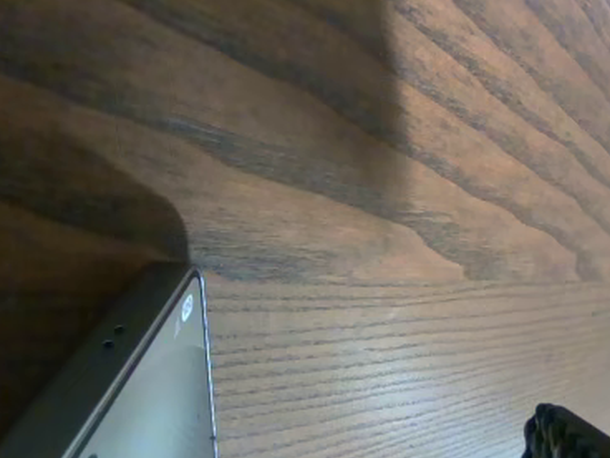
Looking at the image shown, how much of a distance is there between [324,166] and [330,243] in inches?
0.70

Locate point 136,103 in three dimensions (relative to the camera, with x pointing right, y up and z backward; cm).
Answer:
(-2.5, 1.8, -8.1)

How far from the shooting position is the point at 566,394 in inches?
10.37

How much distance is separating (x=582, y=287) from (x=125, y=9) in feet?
0.703

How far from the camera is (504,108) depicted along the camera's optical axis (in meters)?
0.140

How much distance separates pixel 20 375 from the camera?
0.275ft

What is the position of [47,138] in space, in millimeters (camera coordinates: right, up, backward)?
(-35, 12, -75)

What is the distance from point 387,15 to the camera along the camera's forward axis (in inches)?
4.10

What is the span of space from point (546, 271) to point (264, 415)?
12.3 centimetres

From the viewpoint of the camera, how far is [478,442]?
212 millimetres

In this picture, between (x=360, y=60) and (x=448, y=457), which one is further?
(x=448, y=457)

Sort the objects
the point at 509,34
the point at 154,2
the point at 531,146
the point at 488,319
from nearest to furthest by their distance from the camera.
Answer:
the point at 154,2 < the point at 509,34 < the point at 531,146 < the point at 488,319

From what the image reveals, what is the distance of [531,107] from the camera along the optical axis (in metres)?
0.148

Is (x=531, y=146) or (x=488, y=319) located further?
(x=488, y=319)

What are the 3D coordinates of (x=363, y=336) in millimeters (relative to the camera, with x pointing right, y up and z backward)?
(15, -27, -136)

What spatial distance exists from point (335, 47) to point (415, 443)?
0.134m

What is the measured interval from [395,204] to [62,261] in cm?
7.3

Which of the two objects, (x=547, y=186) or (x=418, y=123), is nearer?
(x=418, y=123)

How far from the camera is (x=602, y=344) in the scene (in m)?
0.272

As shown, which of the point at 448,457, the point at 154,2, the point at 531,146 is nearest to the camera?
the point at 154,2

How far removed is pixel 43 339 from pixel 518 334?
0.167 m

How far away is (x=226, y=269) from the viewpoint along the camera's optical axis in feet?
0.334

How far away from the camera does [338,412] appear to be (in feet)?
0.464
